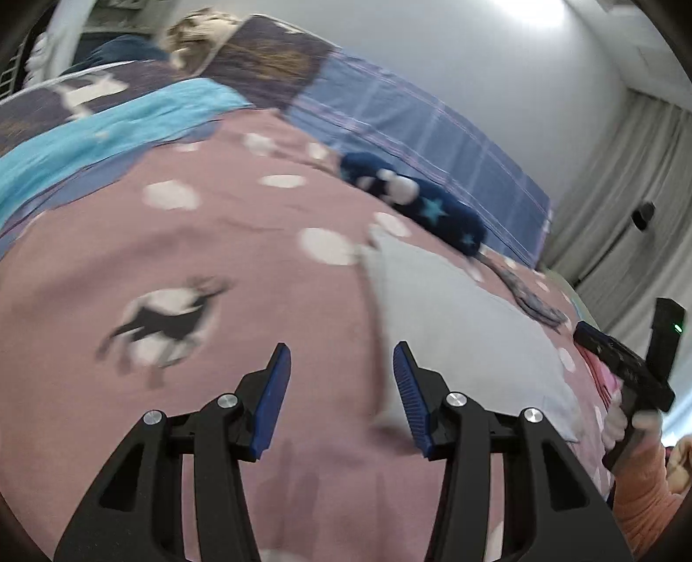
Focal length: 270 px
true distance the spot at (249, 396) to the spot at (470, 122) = 137 centimetres
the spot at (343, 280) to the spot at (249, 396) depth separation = 17 centimetres
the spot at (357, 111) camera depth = 91 centimetres
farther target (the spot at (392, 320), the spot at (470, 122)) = the spot at (470, 122)
